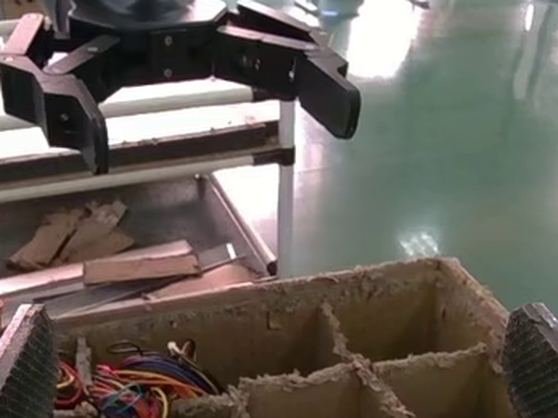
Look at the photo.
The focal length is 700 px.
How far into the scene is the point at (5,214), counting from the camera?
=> The point at (5,214) sits about 172.3 cm away.
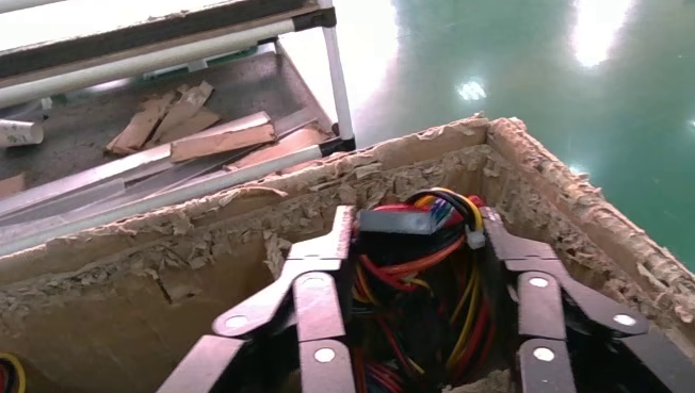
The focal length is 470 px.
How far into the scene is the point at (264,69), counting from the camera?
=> The point at (264,69) sits about 143.7 cm away.
